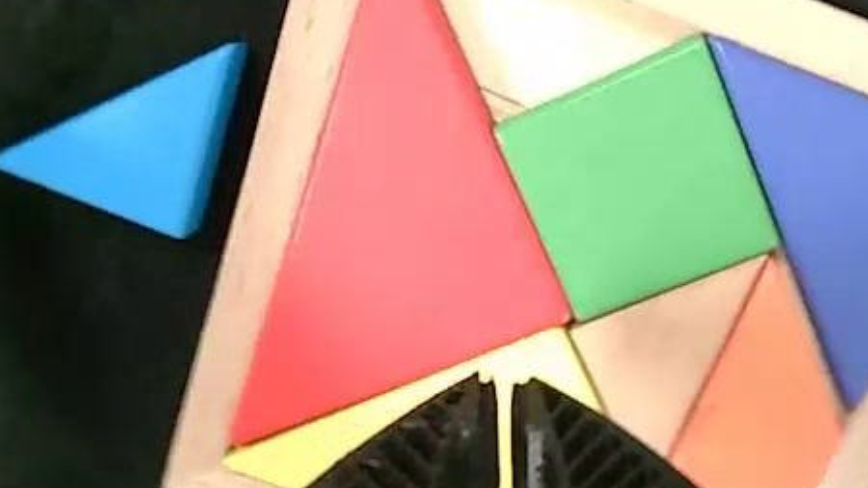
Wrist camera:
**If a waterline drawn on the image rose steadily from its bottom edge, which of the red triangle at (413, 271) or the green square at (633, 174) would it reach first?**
the red triangle

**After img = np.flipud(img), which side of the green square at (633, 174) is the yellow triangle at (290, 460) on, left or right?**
left

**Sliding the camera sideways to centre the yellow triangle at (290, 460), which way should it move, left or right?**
left

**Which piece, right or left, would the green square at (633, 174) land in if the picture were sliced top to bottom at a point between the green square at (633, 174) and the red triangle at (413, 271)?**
right

